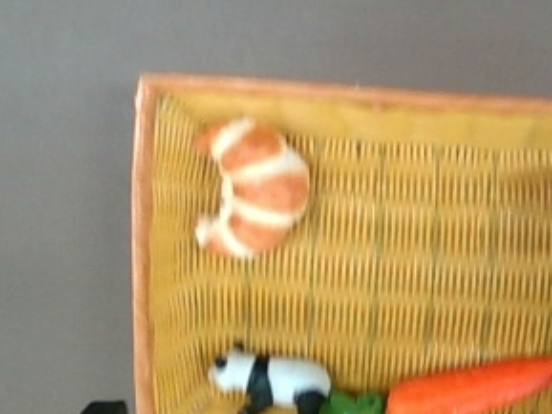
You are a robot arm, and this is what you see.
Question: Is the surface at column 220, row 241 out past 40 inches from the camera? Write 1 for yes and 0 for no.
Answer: 0

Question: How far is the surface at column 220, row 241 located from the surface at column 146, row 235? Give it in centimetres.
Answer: approx. 5.1 centimetres

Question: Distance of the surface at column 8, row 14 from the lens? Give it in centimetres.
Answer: approx. 58.6 centimetres

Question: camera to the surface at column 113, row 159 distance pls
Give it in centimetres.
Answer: approx. 58.8 centimetres

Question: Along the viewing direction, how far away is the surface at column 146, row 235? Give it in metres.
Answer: approx. 0.529 metres

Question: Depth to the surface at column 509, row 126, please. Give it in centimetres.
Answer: approx. 49.4 centimetres

